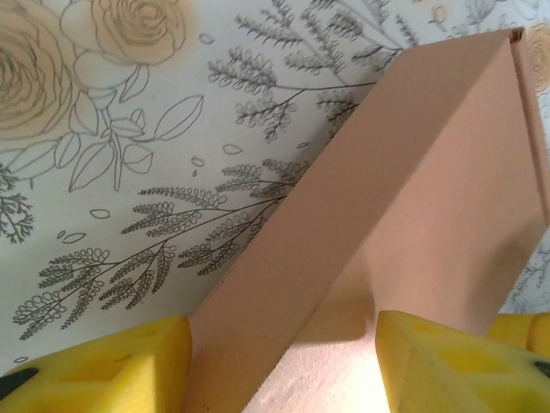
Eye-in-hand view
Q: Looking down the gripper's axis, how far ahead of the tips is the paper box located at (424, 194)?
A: 0.7 inches.
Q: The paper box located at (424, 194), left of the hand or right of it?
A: Right.
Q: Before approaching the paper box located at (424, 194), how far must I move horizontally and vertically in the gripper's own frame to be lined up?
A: Right by 1.6 inches, then up by 1.3 inches.
